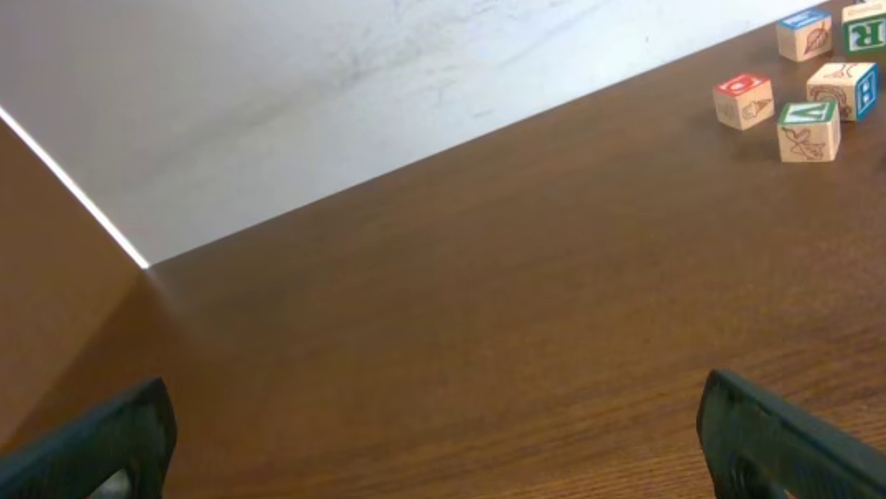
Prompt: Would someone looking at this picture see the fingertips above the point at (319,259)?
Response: no

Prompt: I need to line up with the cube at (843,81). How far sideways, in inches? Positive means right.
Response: 10.8

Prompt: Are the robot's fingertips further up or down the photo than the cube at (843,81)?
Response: down

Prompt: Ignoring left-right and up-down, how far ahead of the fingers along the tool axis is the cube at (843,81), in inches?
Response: 11.6

